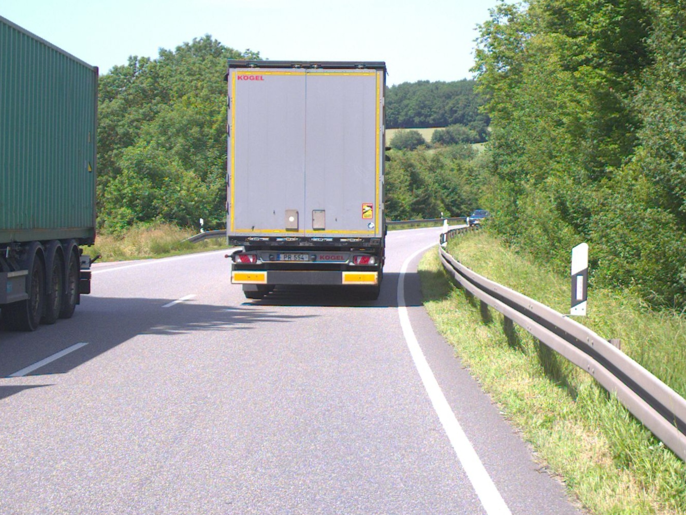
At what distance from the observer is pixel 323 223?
27.7 m

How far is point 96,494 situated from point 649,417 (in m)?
3.23

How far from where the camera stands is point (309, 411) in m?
13.8

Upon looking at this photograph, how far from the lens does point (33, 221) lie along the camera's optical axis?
2123 centimetres

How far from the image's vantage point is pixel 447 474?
34.4ft

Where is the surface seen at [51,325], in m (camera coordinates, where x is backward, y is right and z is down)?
(-23.33, -3.84, 0.88)

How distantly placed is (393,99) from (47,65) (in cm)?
725

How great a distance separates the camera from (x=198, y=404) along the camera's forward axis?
14219mm

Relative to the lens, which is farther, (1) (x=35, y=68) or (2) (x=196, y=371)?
(1) (x=35, y=68)

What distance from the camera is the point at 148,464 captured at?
1083cm

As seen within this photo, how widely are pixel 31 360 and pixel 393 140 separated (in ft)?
35.3

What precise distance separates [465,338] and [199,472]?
1103cm

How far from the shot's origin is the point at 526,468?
1085 cm

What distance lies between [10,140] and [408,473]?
407 inches

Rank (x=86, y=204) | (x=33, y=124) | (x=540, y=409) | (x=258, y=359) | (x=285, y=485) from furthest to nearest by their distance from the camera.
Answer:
(x=86, y=204) → (x=33, y=124) → (x=258, y=359) → (x=540, y=409) → (x=285, y=485)

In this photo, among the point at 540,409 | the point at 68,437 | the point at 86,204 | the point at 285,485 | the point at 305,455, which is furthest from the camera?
the point at 86,204

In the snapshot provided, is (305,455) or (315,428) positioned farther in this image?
(315,428)

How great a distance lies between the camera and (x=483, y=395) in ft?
49.4

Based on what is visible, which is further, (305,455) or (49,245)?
(49,245)

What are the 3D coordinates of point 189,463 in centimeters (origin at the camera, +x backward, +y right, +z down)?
(-1084, -94, 125)

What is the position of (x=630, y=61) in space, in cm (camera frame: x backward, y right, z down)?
(-3662, 595, -401)

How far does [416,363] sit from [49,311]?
22.4 feet

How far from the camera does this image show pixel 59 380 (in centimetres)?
1602
